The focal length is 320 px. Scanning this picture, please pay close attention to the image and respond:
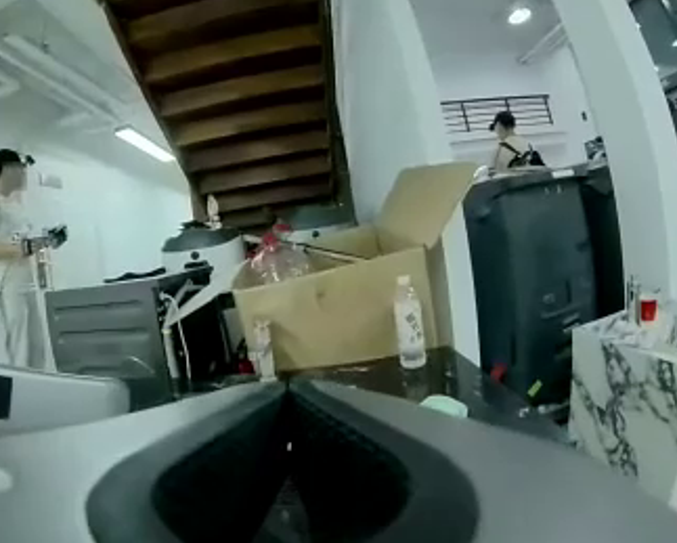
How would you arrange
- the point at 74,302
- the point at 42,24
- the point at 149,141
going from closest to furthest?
the point at 74,302, the point at 42,24, the point at 149,141

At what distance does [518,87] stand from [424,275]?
14.774 feet

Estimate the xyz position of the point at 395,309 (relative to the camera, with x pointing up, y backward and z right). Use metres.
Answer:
(-0.095, -0.801, 0.141)

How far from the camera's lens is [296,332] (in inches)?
33.57

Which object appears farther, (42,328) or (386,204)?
(42,328)

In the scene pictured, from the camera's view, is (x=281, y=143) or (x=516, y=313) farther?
(x=281, y=143)

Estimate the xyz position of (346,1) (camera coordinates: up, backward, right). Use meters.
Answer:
(1.593, -1.489, 0.105)

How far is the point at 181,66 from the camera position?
5.043 feet

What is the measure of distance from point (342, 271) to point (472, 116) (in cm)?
397.4

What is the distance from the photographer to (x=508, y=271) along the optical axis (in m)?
1.18

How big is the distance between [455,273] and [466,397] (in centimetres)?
55.3

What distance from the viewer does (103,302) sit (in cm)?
92.2

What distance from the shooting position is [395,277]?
830 millimetres

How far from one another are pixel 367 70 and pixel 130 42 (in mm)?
1409

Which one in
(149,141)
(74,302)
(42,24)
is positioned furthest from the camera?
(149,141)

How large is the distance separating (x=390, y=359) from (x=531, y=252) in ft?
2.41

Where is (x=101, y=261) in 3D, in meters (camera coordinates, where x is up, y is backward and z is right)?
(0.042, -2.725, -2.425)

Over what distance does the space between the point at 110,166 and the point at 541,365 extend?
13.278ft

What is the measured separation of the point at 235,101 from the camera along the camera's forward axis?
6.096 feet

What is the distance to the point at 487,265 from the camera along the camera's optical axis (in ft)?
4.11

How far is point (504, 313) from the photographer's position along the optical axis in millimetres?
1235

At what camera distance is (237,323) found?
5.214 feet

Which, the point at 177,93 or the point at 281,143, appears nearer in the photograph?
the point at 177,93
